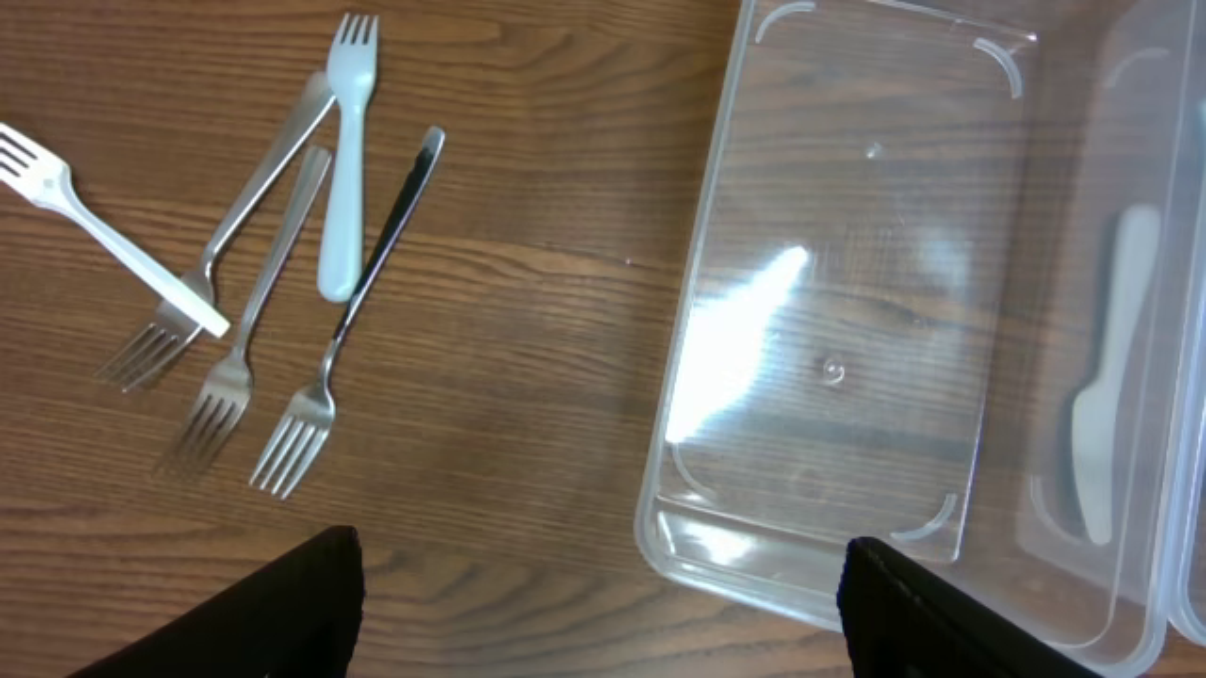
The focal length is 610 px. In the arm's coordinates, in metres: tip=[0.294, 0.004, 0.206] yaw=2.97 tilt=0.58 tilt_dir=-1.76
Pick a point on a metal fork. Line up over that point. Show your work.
Metal fork: pixel (304, 430)
Going straight down, the gripper lands at: (595, 460)
Error right in the picture ≈ -0.146 m
Error up in the picture ≈ 0.012 m
Picture right, in the arm's axes = (cos(yaw), sin(yaw)) = (cos(2.97), sin(2.97)) = (-0.985, 0.171)
Picture up, in the arm's axes = (-sin(yaw), cos(yaw)) = (-0.171, -0.985)
Move = error right × picture right + error up × picture up = -0.146 × (-0.985, 0.171) + 0.012 × (-0.171, -0.985) = (0.142, -0.037) m
Target = tip + move = (0.294, 0.004) + (0.142, -0.037) = (0.436, -0.033) m
Distance to move = √(0.142² + (-0.037)²) = 0.147 m
Lined up before moving (within 0.02 m)? 0.147 ≥ 0.02, so no
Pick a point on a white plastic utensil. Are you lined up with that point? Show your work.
White plastic utensil: pixel (353, 48)
Going straight down, the gripper lands at: (595, 460)
Error right in the picture ≈ -0.131 m
Error up in the picture ≈ 0.213 m
Picture right, in the arm's axes = (cos(yaw), sin(yaw)) = (cos(2.97), sin(2.97)) = (-0.985, 0.171)
Picture up, in the arm's axes = (-sin(yaw), cos(yaw)) = (-0.171, -0.985)
Move = error right × picture right + error up × picture up = -0.131 × (-0.985, 0.171) + 0.213 × (-0.171, -0.985) = (0.093, -0.232) m
Target = tip + move = (0.294, 0.004) + (0.093, -0.232) = (0.387, -0.228) m
Distance to move = √(0.093² + (-0.232)²) = 0.250 m
Lined up (within 0.02 m)? 0.250 ≥ 0.02, so no
